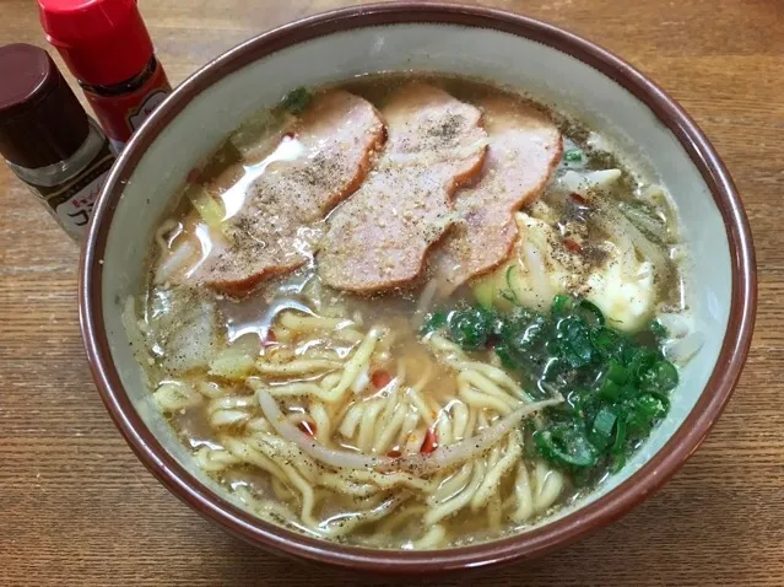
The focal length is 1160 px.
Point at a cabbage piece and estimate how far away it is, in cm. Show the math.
Position in the image: (183, 328)
Opposite edges: (173, 287), (192, 370)
Size in the image = sqrt((192 - 173)**2 + (370 - 287)**2) = 85 px
Actual size ~ 2.4 cm
Depth = focal length * actual size / size in the image = 1160 * 2.4 / 85 = 32.8 cm
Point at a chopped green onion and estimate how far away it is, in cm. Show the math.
Position in the image: (566, 446)
Opposite edges: (534, 434), (596, 458)
Size in the image = sqrt((596 - 534)**2 + (458 - 434)**2) = 66 px
Actual size ~ 1.8 cm
Depth = focal length * actual size / size in the image = 1160 * 1.8 / 66 = 31.6 cm
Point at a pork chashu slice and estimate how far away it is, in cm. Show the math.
Position in the image: (404, 192)
Opposite edges: (350, 290), (455, 98)
Size in the image = sqrt((455 - 350)**2 + (290 - 98)**2) = 219 px
Actual size ~ 6.7 cm
Depth = focal length * actual size / size in the image = 1160 * 6.7 / 219 = 35.5 cm
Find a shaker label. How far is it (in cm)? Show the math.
Position in the image: (77, 195)
Opposite edges: (59, 222), (108, 144)
Size in the image = sqrt((108 - 59)**2 + (222 - 144)**2) = 92 px
Actual size ~ 2.8 cm
Depth = focal length * actual size / size in the image = 1160 * 2.8 / 92 = 35.3 cm
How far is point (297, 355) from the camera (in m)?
0.331
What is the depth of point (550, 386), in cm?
32.1
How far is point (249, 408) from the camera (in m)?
0.322
